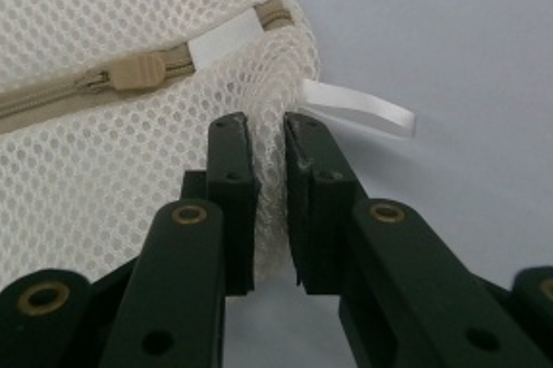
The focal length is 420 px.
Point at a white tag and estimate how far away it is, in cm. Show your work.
Pixel: (239, 31)
Opposite edges: (192, 56), (258, 21)
Apparent span = sqrt((258 - 192)^2 + (56 - 21)^2) = 75 px
Physical span ≈ 2.3 cm
Distance from the camera = focal length * physical span / apparent span = 420 * 2.3 / 75 = 12.9 cm
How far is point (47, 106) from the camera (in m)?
0.126
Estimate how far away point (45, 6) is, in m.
0.137
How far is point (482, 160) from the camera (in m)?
0.120
